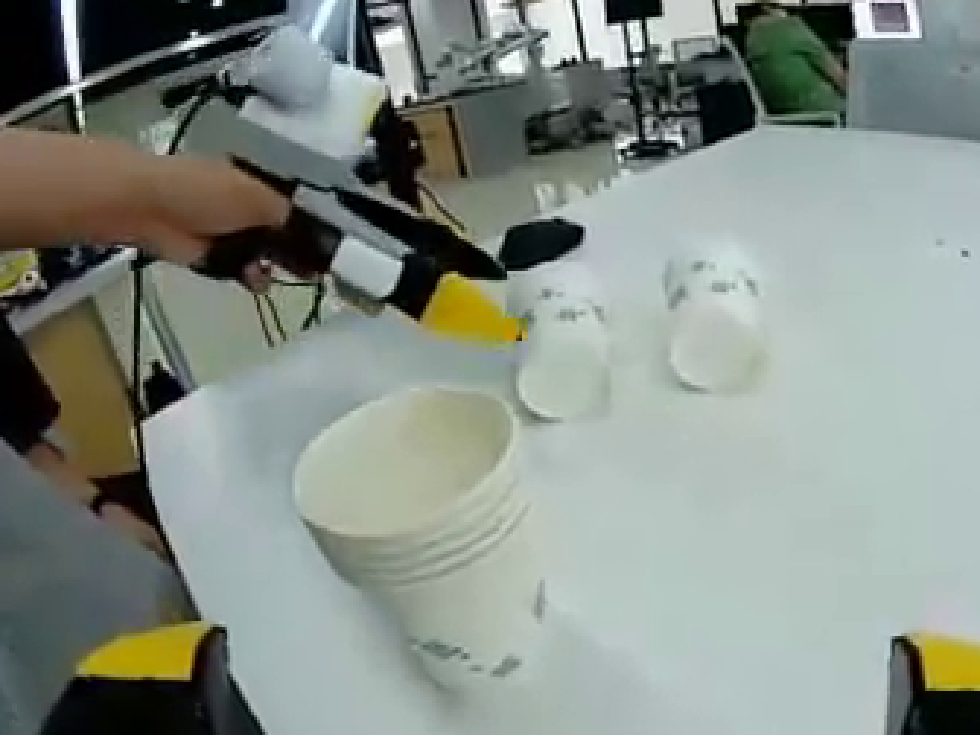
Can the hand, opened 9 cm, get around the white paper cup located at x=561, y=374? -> Yes
